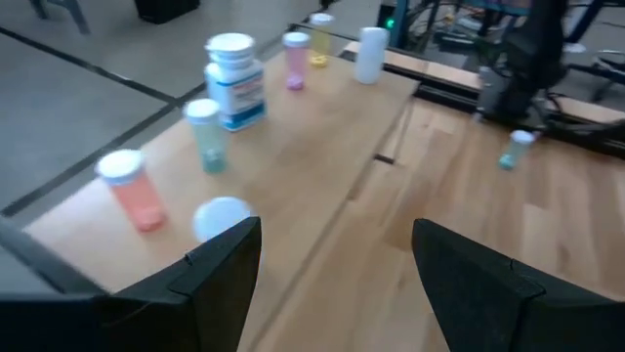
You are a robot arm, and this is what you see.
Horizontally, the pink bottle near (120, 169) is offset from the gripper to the left.
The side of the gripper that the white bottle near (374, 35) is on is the right.
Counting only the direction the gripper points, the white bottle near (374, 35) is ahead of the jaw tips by 30 cm.
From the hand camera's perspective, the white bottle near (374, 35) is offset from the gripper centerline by 9 cm up.
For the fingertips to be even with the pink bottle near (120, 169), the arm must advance 9 cm.
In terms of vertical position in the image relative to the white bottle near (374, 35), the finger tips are further down.
